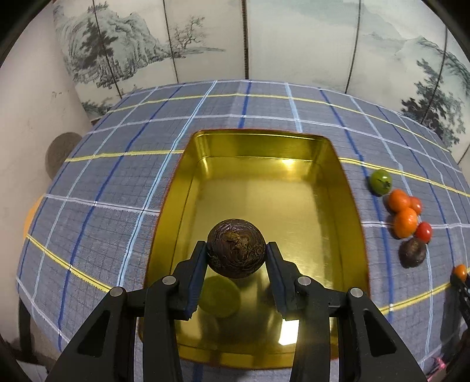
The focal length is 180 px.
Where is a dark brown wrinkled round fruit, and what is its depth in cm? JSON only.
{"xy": [235, 243], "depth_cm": 10.5}
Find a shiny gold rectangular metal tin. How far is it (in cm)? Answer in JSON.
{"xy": [283, 182], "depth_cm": 22.1}
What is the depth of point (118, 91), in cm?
94.0
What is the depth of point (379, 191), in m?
0.191
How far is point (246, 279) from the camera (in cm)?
15.9
